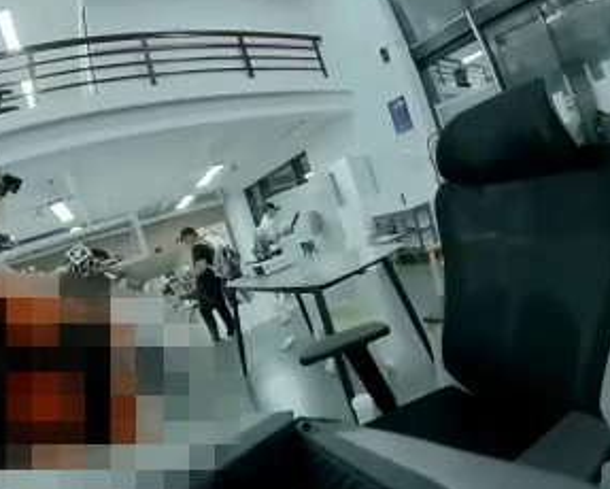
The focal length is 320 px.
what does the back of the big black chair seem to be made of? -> It seems to be made of dark mesh fabric.
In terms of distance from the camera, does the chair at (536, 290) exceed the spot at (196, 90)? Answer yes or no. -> No.
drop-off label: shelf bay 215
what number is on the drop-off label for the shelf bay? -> bay 215
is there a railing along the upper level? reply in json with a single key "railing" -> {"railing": true}
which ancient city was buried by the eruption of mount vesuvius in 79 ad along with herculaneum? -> pompeii
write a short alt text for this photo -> A tilted view of a bright indoor workspace with a black office chair in front and people standing farther back.
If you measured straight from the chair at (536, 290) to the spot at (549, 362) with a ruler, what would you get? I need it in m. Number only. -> 0.14
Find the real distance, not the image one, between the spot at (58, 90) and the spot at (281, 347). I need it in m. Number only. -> 3.46
